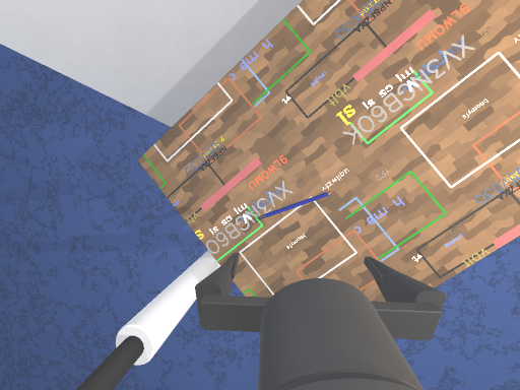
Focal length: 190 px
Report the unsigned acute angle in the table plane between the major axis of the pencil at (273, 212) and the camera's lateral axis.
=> 21°
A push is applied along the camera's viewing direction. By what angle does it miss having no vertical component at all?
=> 82°
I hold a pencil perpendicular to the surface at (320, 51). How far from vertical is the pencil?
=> 0°
